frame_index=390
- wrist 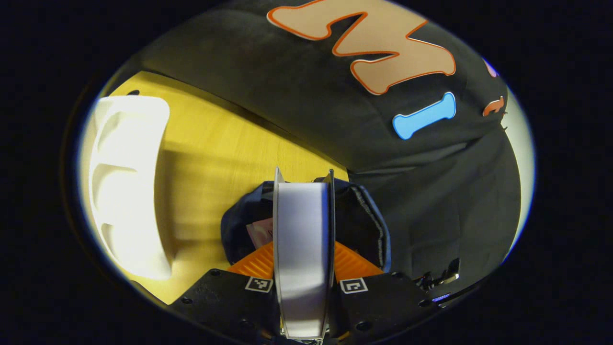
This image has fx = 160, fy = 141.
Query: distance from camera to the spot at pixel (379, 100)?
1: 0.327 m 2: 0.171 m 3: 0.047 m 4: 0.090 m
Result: 1
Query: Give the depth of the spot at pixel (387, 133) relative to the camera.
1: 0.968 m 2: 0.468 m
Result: 2
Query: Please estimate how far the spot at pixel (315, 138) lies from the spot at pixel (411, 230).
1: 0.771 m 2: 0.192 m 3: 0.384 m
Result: 1
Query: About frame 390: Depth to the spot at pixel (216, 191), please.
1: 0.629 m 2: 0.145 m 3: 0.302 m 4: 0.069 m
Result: 3
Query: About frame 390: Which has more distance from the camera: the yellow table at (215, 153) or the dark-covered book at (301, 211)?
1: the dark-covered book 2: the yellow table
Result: 2
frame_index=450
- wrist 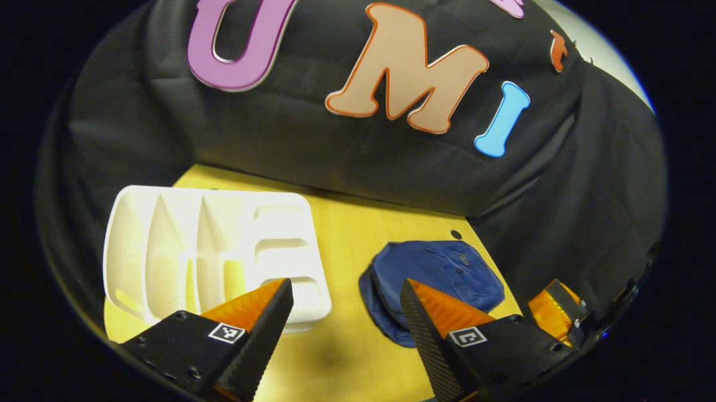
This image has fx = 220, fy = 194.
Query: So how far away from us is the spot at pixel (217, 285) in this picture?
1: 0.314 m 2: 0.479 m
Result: 1
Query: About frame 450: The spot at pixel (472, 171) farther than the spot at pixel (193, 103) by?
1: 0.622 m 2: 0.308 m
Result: 2
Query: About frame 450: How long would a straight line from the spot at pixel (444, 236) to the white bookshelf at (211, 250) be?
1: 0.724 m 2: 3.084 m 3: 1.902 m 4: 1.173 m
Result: 1
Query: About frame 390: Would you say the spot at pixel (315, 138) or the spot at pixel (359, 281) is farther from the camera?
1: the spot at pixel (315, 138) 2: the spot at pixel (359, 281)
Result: 1
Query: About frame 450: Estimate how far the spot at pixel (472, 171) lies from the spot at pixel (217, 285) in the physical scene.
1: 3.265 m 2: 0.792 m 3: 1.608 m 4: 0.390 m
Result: 2
